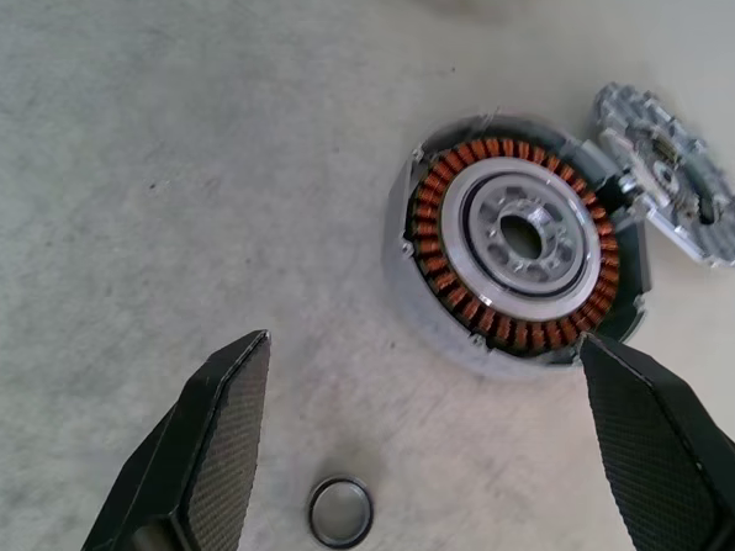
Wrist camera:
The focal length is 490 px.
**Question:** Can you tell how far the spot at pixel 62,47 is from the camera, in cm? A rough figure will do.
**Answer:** The camera is 16 cm from the spot at pixel 62,47.

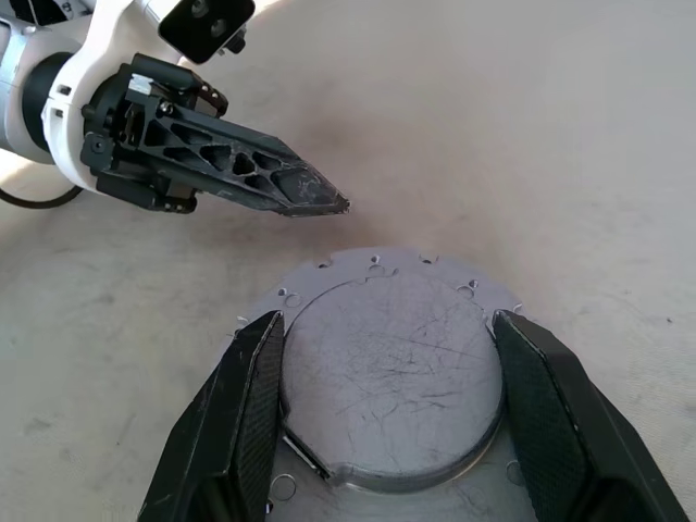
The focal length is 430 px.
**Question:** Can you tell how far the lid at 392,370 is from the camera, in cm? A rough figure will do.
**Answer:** The camera is 10 cm from the lid at 392,370.

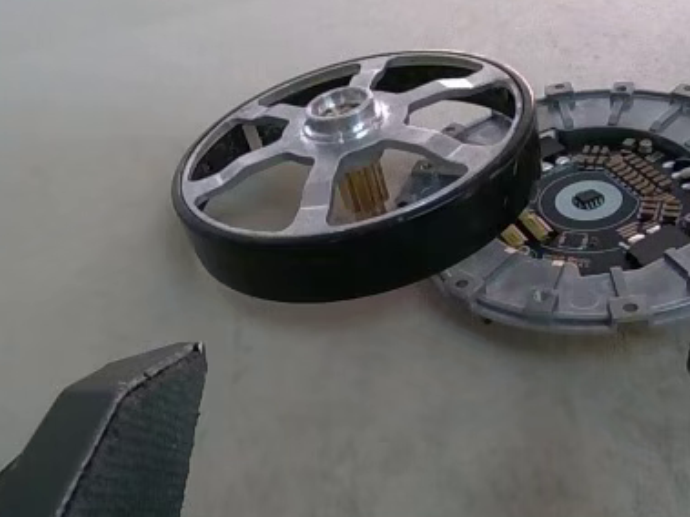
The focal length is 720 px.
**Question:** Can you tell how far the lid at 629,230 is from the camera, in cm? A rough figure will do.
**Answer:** The camera is 16 cm from the lid at 629,230.

